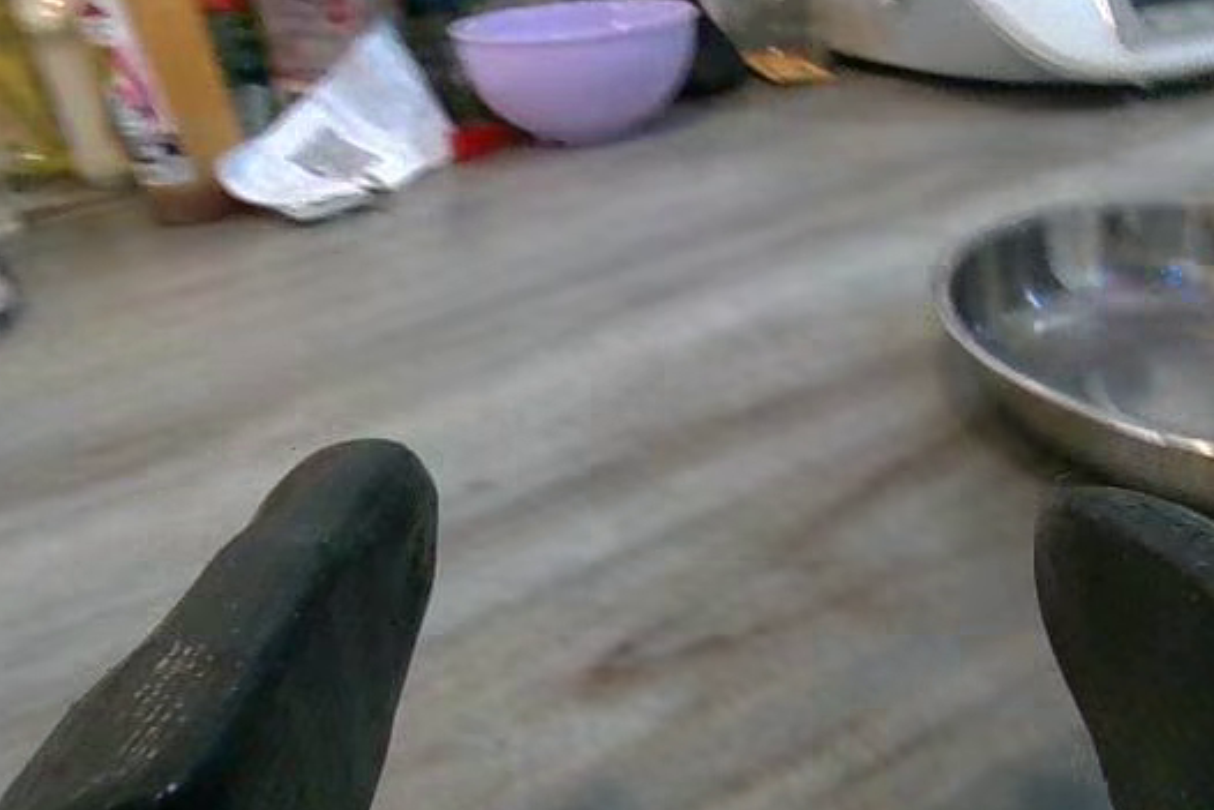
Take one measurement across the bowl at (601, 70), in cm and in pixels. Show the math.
Physical size ≈ 12.6 cm
Opposite edges: (471, 82), (692, 62)
Apparent size = √((692 - 471)² + (82 - 62)²) = 222 px
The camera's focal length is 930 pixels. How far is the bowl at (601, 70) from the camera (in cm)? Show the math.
Distance from the camera = focal length × physical size / apparent size = 930 × 12.6 / 222 = 52.8 cm
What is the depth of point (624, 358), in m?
0.30
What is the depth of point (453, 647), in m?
0.20
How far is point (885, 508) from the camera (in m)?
0.23
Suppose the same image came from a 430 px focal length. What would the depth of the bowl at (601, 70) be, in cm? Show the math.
Distance from the camera = focal length × physical size / apparent size = 430 × 12.6 / 222 = 24.4 cm
